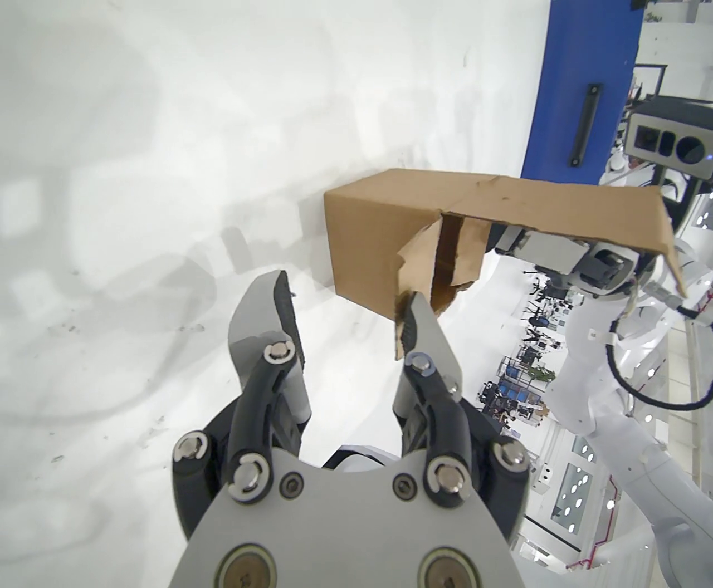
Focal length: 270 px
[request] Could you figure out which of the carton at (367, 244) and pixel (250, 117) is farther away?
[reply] carton at (367, 244)
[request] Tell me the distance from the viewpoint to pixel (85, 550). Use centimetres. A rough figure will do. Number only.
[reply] 13
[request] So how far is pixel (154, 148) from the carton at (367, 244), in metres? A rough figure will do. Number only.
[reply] 0.11
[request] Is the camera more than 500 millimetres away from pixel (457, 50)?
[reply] No.
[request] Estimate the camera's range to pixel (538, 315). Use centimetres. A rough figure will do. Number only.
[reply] 680
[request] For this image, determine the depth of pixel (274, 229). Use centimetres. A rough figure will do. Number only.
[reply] 15
